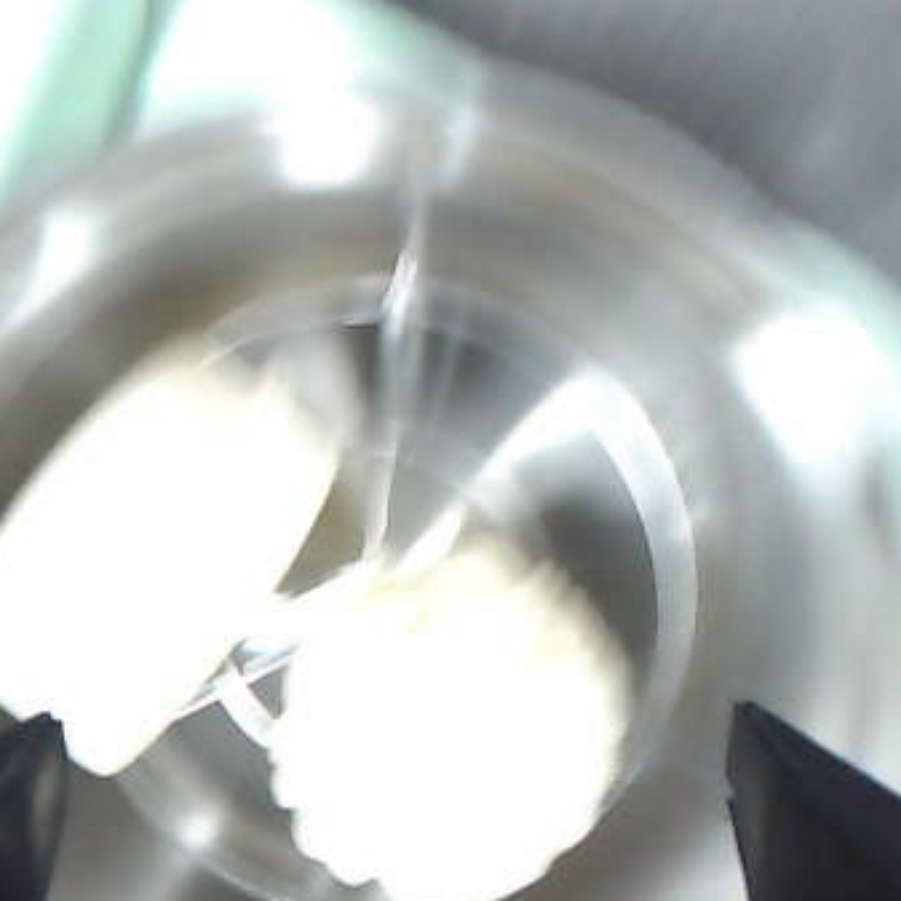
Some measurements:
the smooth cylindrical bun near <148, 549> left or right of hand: Left
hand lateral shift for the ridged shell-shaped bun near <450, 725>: 7 millimetres right
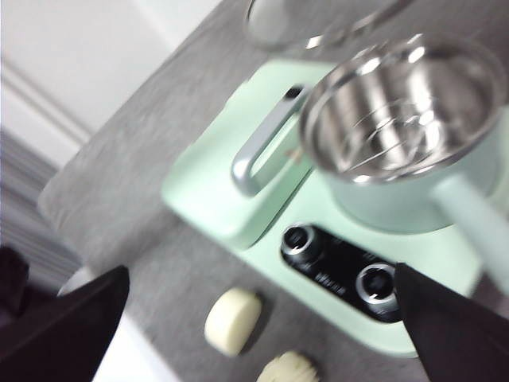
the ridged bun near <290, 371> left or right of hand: Right
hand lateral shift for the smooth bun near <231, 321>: 30 millimetres left
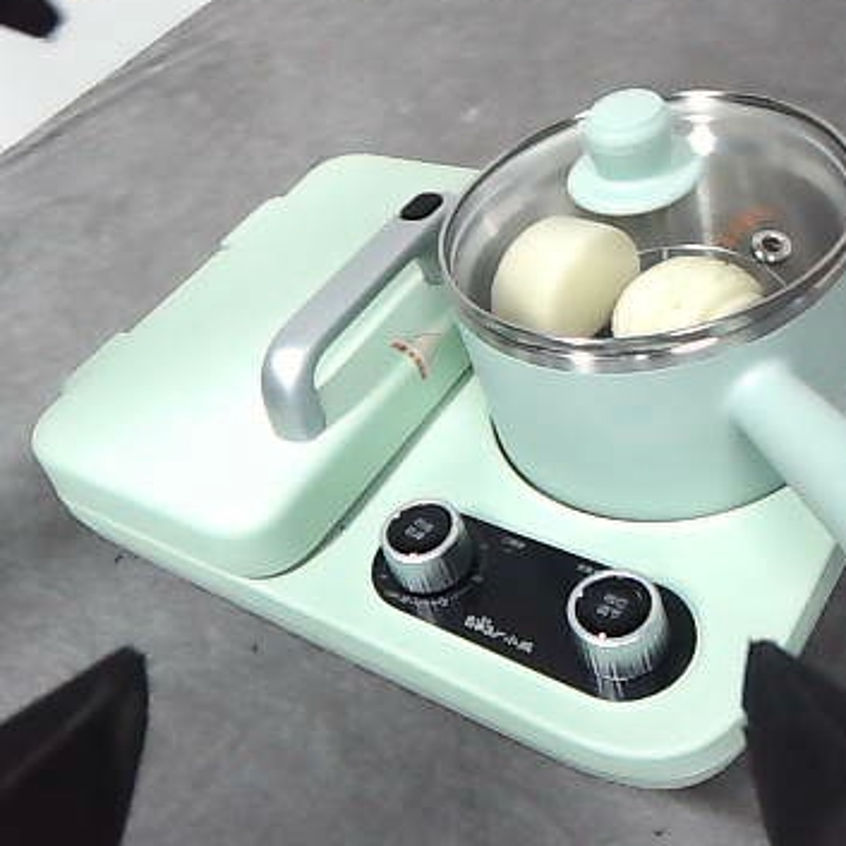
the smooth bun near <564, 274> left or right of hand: Right
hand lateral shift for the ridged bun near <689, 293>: 92 millimetres right
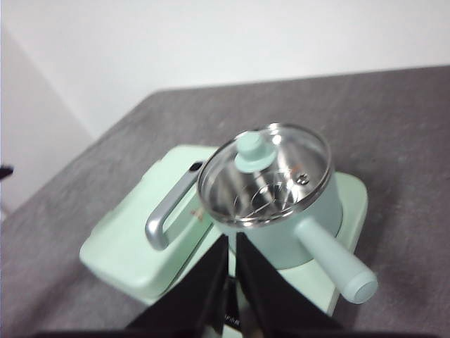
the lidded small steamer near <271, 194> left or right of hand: Right
